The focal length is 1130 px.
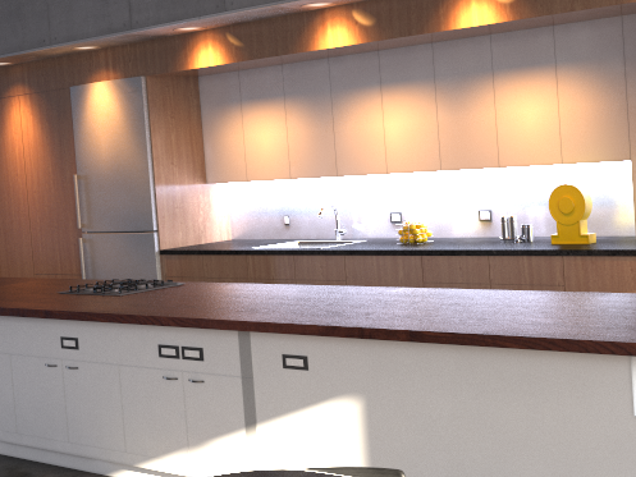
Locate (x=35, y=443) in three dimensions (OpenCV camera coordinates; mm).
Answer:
(-1662, 1205, 6835)

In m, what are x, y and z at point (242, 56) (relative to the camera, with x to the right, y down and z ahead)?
(-0.55, -1.34, 8.34)

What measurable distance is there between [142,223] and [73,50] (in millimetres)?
1559

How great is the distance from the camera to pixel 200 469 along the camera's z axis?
585 centimetres

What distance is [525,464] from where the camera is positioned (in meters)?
4.51

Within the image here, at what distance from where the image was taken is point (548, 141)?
7300mm

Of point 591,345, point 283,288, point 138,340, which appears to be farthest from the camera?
point 283,288

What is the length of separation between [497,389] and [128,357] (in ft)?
7.71

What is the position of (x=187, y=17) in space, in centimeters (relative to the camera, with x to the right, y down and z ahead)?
(-91, -155, 796)

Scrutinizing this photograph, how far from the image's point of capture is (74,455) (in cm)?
668

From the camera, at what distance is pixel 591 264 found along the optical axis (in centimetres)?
657

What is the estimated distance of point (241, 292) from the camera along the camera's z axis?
652 centimetres

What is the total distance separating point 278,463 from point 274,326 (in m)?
0.72

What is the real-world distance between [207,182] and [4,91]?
228 cm

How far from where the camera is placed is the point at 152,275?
9206mm

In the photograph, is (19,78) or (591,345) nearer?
(591,345)

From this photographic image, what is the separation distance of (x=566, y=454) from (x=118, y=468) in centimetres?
293

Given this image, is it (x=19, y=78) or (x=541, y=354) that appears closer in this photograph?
(x=541, y=354)

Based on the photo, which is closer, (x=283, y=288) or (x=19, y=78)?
(x=283, y=288)

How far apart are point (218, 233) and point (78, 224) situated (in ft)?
3.88

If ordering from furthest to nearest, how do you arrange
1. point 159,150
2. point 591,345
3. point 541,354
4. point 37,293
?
point 159,150 > point 37,293 > point 541,354 > point 591,345

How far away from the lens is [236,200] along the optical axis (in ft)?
31.7

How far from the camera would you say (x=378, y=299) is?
571 centimetres
